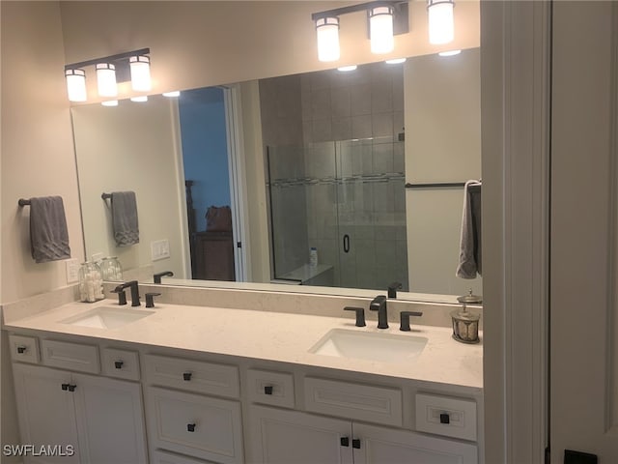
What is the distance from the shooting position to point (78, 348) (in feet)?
6.74

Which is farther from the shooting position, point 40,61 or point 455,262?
point 40,61

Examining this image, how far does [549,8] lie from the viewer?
86 centimetres

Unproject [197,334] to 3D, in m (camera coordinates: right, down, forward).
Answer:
(-0.46, 0.43, 1.95)

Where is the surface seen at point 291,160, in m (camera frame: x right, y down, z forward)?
(-0.09, -0.34, 2.26)

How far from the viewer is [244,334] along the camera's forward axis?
1918mm

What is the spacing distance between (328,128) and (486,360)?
138 cm

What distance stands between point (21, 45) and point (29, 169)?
616 millimetres

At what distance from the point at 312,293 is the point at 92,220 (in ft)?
4.64

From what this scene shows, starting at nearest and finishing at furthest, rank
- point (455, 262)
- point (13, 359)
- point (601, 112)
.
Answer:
point (601, 112)
point (455, 262)
point (13, 359)

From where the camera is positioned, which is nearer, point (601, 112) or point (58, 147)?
point (601, 112)

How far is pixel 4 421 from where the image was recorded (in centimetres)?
230

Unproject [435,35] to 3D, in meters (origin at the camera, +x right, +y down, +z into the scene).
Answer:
(0.48, -0.75, 1.78)

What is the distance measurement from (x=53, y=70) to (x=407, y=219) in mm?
2052

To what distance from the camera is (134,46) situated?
95.4 inches

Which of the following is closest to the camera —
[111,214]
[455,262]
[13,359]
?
[455,262]

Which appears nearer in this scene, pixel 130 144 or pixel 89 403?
pixel 89 403

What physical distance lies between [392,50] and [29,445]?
8.25ft

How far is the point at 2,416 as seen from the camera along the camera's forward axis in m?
2.29

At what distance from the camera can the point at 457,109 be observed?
1865 millimetres

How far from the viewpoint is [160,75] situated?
2.40 meters

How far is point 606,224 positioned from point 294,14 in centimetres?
164

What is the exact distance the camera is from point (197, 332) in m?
1.99
